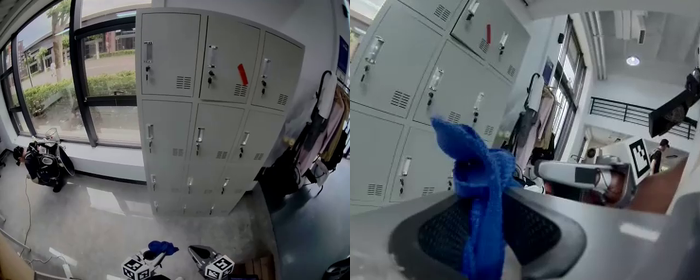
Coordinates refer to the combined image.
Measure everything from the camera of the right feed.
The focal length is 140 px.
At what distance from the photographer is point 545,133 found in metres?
1.654

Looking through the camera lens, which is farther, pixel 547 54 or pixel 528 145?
pixel 547 54

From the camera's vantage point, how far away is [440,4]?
384mm

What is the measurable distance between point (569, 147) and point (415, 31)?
523.4 cm

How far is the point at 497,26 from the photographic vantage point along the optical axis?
2.276ft

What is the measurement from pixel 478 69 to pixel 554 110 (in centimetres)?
117.8

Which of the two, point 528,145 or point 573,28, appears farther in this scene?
point 573,28

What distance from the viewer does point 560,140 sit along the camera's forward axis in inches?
184.02

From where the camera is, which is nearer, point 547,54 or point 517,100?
point 517,100

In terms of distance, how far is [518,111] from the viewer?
1.579 meters

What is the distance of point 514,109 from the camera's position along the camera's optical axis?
1525mm

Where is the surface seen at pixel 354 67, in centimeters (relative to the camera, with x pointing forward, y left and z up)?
(21.9, 57.1, 23.4)

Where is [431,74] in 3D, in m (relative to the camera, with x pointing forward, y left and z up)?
(0.490, 0.399, 0.288)

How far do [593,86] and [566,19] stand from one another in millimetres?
3688

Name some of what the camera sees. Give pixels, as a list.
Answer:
- blue fabric cloth (478, 192)

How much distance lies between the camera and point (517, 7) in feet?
4.258

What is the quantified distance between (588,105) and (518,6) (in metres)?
5.014

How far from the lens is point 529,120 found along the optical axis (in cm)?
163.3
